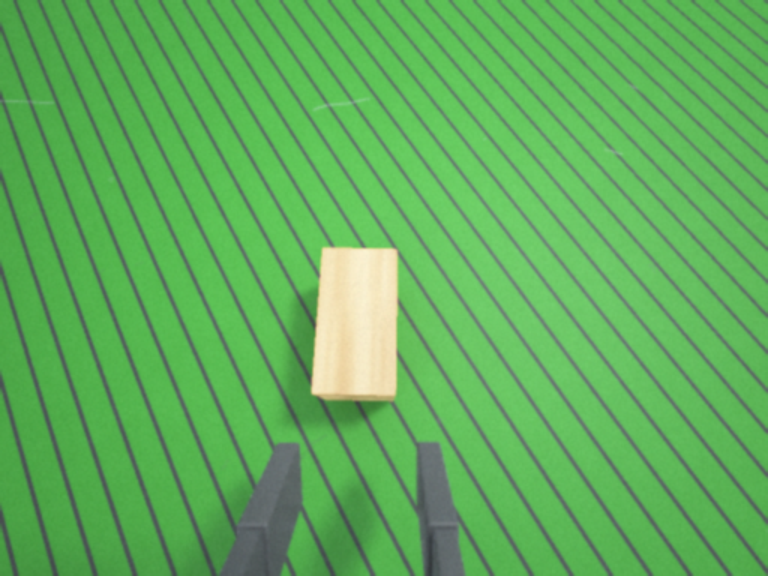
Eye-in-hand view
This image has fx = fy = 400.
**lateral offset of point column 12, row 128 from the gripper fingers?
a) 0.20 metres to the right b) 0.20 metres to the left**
b)

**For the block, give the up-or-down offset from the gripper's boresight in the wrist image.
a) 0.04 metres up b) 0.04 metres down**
a)

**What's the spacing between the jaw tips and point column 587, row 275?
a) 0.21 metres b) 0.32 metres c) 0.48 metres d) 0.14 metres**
d)

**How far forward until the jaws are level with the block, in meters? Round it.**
0.03 metres

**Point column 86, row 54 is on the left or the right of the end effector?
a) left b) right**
a)

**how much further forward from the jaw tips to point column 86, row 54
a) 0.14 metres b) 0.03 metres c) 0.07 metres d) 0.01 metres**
a)

